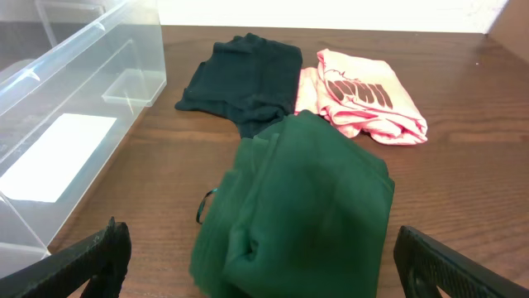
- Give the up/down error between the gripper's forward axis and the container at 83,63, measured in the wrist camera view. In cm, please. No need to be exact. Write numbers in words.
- up: four centimetres
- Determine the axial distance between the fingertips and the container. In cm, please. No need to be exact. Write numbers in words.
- fifteen centimetres
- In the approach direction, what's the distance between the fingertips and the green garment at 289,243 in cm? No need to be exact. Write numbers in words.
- six centimetres
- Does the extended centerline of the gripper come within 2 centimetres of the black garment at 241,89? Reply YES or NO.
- NO
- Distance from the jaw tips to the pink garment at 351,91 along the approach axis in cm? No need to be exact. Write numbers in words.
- twenty-five centimetres
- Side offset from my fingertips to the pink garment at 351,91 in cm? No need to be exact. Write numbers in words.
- right: eleven centimetres
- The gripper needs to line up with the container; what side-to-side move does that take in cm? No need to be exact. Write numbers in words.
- left: fourteen centimetres
